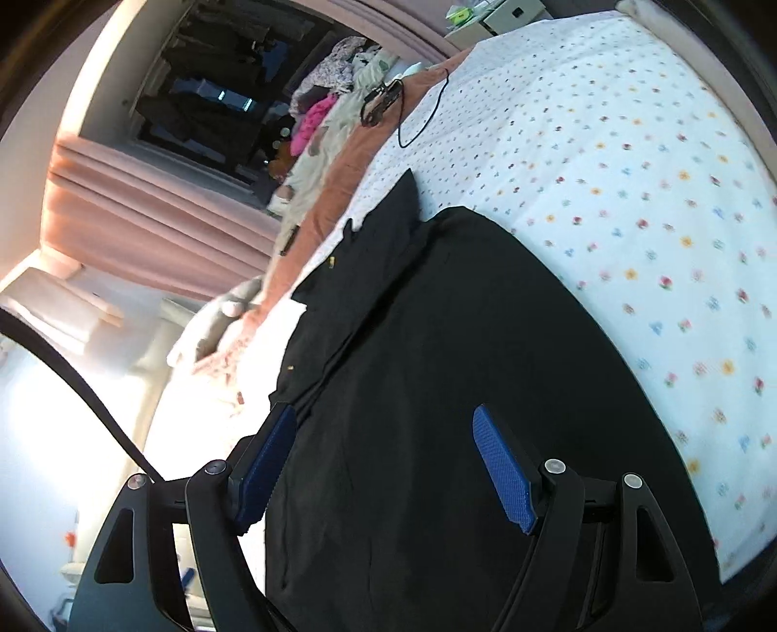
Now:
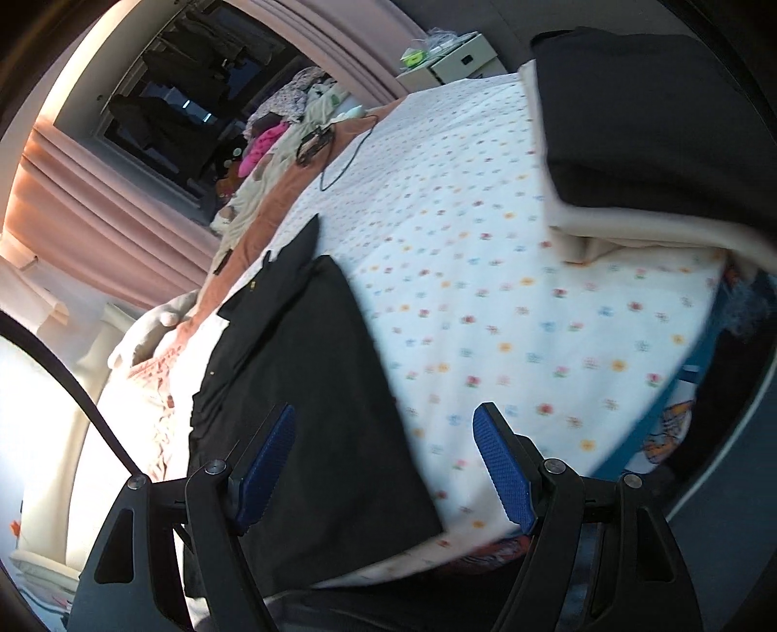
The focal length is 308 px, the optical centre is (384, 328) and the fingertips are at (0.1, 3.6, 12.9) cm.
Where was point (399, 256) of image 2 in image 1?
[585, 201]
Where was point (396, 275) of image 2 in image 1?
[589, 222]
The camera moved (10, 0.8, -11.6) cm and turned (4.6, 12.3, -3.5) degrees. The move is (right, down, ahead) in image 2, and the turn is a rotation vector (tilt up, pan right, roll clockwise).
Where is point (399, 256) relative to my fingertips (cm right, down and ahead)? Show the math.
Same point in image 1: (585, 201)
Lens distortion: too large to triangulate
Depth ≈ 33.2 cm
Right of the camera = (x − centre x) × depth / focal length = (399 − 384) × 33.2 / 308 = 1.6 cm
Down from the camera = (y − centre y) × depth / focal length = (256 − 328) × 33.2 / 308 = -7.8 cm
Offset = (right, down, depth) − fingertips = (1.6, -7.8, 33.2) − (0.1, 3.6, 12.9) = (1.5, -11.4, 20.3) cm
Between the fingers? no
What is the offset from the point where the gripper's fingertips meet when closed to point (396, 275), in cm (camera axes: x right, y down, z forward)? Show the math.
Same point in image 1: (589, 222)
Lens distortion: too large to triangulate
Depth ≈ 32.3 cm
Right of the camera ≈ 1.2 cm
Down from the camera ≈ -5.7 cm
Offset = (right, down, depth) − fingertips = (1.2, -5.7, 32.3) − (0.1, 3.6, 12.9) = (1.1, -9.3, 19.4) cm
Between the fingers? no
